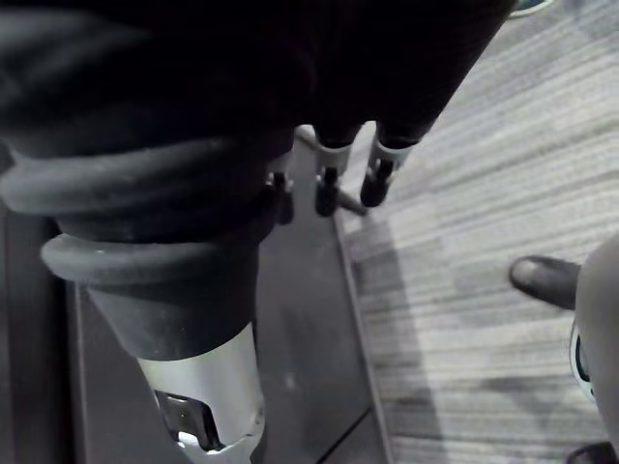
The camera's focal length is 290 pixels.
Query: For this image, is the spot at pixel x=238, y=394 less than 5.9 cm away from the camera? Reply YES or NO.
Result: NO
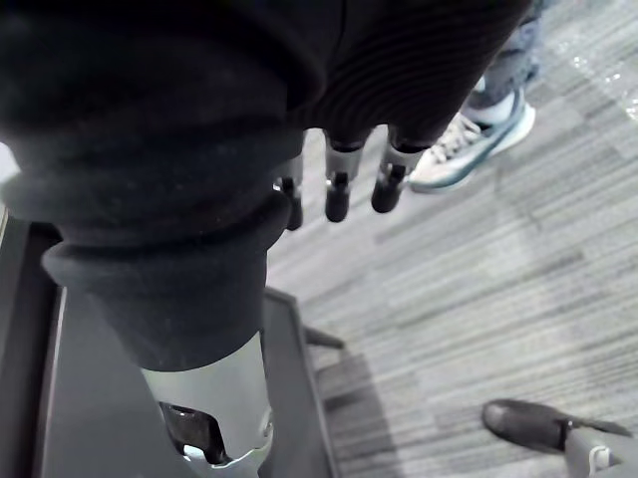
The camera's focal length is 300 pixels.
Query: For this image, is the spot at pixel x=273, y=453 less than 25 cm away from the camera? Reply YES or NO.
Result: NO
